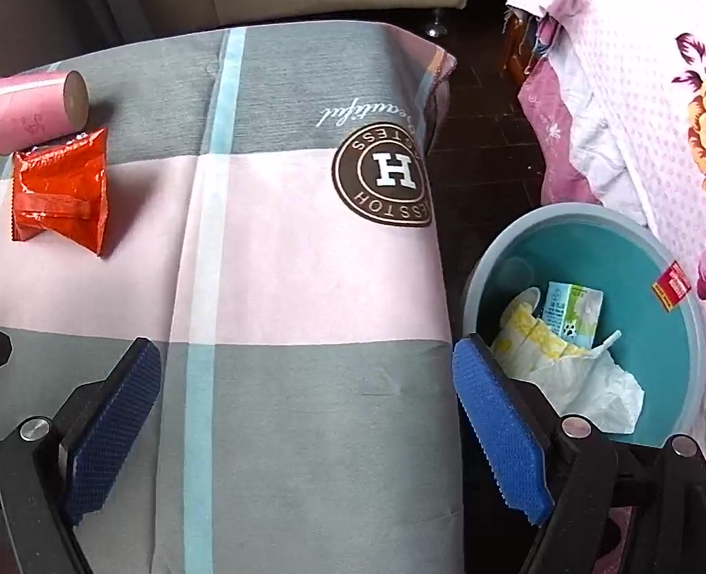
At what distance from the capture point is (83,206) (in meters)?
0.231

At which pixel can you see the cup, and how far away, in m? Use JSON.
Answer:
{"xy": [32, 110], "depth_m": 0.239}

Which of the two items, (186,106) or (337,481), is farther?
(186,106)

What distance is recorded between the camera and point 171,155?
0.897 feet

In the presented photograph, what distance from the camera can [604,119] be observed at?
1.388ft

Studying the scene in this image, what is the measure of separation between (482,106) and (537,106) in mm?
379

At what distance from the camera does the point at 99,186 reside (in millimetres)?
232

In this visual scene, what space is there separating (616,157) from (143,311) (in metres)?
0.512

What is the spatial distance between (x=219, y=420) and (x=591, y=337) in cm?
34.8

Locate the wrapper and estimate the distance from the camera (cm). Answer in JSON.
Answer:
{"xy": [61, 193], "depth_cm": 22.5}

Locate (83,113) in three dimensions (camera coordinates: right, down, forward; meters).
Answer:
(-0.225, -0.140, 0.281)

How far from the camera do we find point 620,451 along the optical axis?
73 millimetres

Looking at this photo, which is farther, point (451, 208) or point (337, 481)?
point (451, 208)

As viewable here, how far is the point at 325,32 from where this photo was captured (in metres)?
0.324

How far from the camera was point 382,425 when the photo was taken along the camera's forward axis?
0.211m

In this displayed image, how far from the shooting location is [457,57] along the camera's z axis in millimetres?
1013

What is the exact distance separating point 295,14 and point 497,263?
87.7cm

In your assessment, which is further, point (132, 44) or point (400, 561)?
point (132, 44)

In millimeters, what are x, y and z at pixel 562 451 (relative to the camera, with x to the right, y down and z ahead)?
(42, 34, 73)

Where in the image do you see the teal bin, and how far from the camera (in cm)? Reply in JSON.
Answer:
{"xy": [637, 315], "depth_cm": 35.2}
